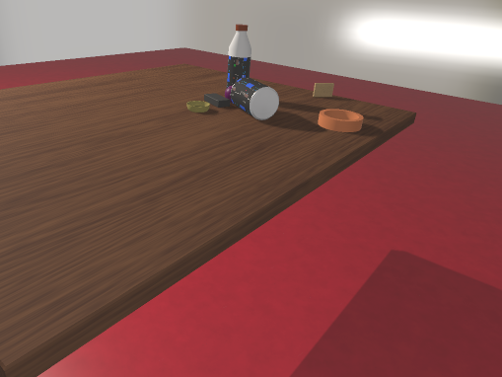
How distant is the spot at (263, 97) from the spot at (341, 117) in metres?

about 0.20 metres

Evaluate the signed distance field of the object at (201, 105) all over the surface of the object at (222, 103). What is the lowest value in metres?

about 0.03 metres

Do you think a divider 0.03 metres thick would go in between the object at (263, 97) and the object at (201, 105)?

yes

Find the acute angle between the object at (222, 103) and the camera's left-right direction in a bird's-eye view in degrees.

about 55 deg

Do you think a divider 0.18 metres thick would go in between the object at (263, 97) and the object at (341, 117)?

no

